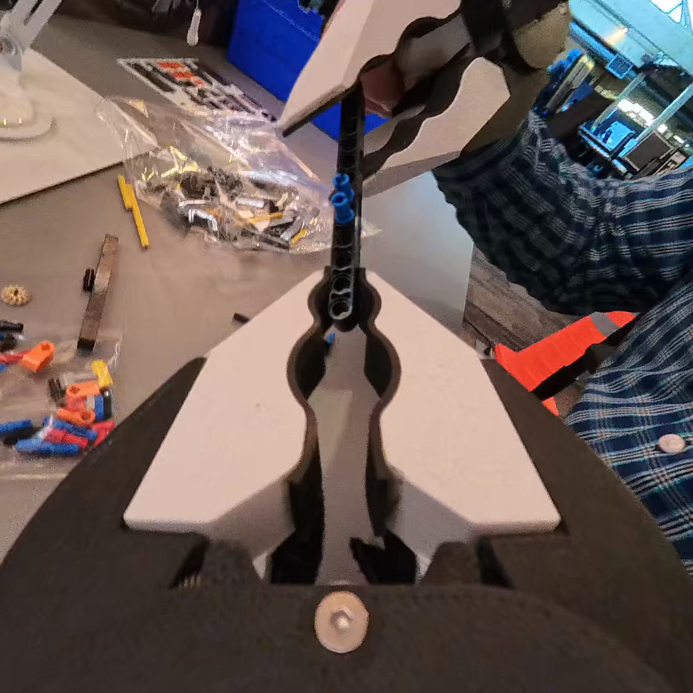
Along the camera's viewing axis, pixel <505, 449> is 7.5 cm out.
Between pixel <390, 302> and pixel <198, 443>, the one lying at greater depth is pixel <390, 302>.
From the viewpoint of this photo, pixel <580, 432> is 29.1 cm away.
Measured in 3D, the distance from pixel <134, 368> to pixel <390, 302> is 19.2 cm.
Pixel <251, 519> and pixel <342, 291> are 7.2 cm apart.
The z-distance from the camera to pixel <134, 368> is 25.1 cm.
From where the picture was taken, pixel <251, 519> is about 6.7 cm away.
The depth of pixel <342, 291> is 12.5 cm.
